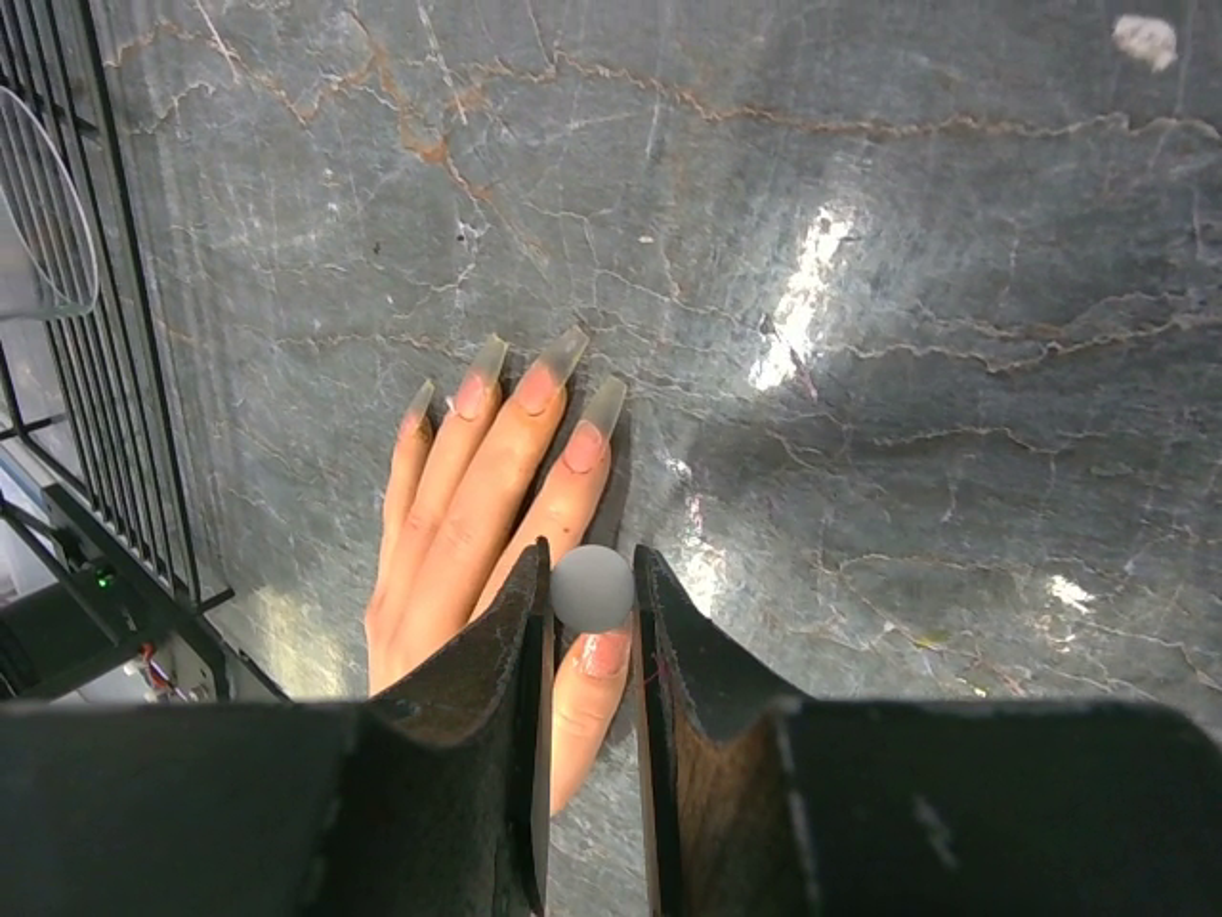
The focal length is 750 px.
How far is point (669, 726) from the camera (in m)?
0.07
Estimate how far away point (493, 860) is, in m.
0.06
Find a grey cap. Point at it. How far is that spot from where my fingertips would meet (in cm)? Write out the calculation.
Where the fingertips would meet: at (597, 565), depth ≈ 14.9 cm
Grey cap: at (592, 577), depth ≈ 13.3 cm
Ahead = object depth - fingertip depth = 13.3 - 14.9 = -1.6 cm
Right of the fingertips ≈ -0.1 cm
Down from the fingertips ≈ 0.0 cm
Straight-line distance = sqrt(ahead^2 + right^2 + down^2) = sqrt((-1.6)^2 + (-0.1)^2 + 0.0^2) = 1.6 cm
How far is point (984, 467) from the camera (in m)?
0.12
